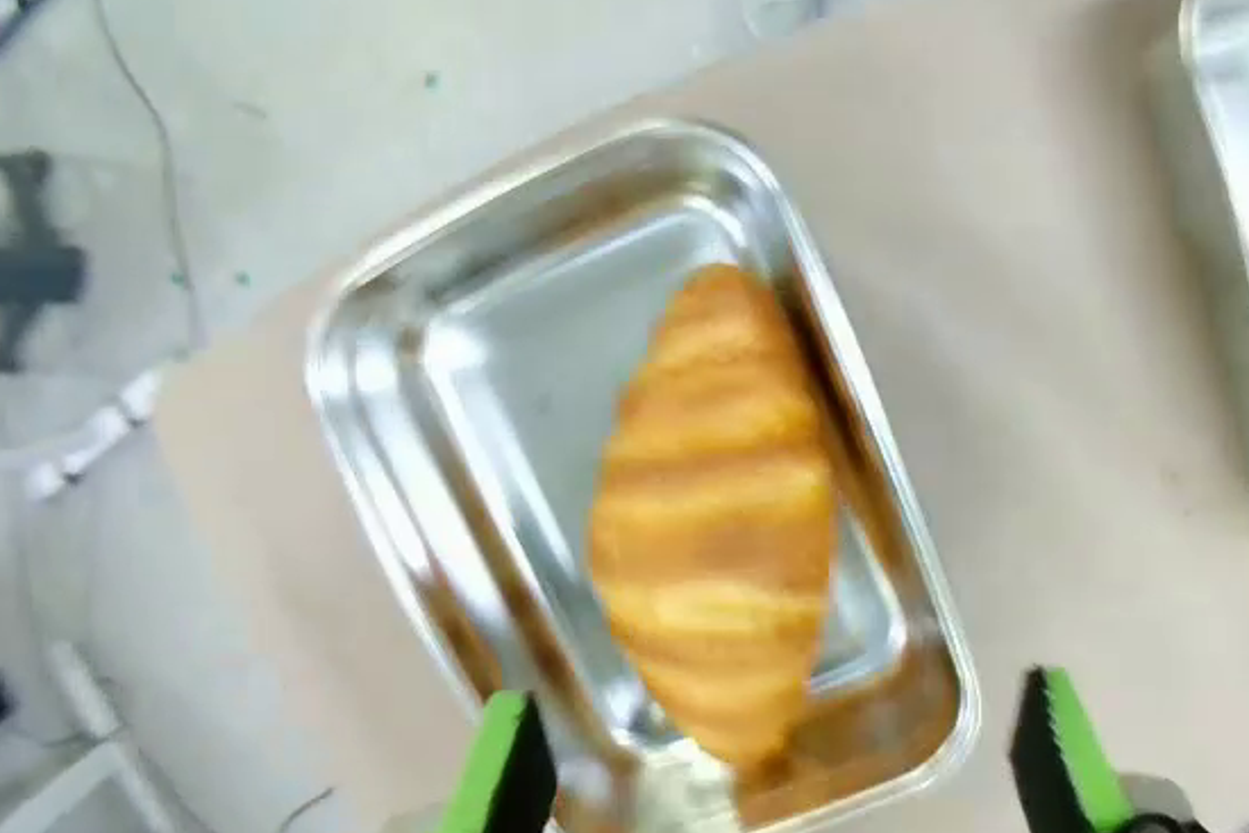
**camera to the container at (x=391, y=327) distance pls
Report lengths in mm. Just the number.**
215

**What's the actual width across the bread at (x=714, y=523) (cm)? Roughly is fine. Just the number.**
6

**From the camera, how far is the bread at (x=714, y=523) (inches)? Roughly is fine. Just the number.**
8

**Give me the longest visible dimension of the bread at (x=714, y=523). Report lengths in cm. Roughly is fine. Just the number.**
13

